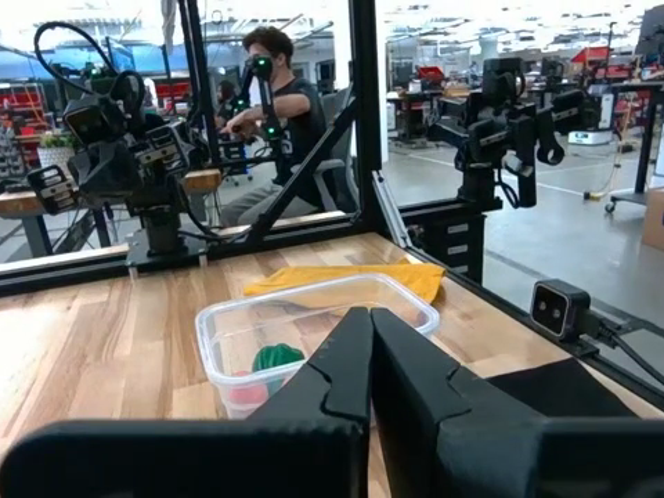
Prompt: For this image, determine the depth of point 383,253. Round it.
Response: About 0.72 m.

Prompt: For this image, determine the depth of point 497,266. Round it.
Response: About 2.80 m.

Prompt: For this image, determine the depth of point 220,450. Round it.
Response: About 0.03 m.

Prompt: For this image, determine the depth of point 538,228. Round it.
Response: About 3.44 m.

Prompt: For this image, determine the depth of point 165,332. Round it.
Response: About 0.52 m.

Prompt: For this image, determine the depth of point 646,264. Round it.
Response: About 2.67 m.

